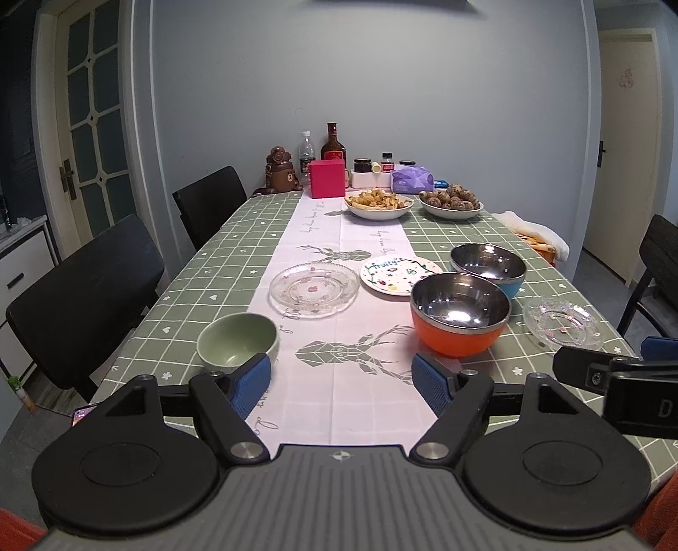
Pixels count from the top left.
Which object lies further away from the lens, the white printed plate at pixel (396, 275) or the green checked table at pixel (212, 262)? green checked table
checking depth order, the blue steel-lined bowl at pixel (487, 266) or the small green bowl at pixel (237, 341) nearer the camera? small green bowl
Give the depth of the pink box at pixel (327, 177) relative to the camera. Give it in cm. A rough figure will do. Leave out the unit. 101
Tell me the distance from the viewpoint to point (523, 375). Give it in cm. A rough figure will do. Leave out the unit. 33
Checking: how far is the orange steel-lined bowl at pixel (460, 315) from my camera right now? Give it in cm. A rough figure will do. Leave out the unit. 40
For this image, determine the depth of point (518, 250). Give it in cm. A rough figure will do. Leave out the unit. 64
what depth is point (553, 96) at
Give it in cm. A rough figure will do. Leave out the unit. 102
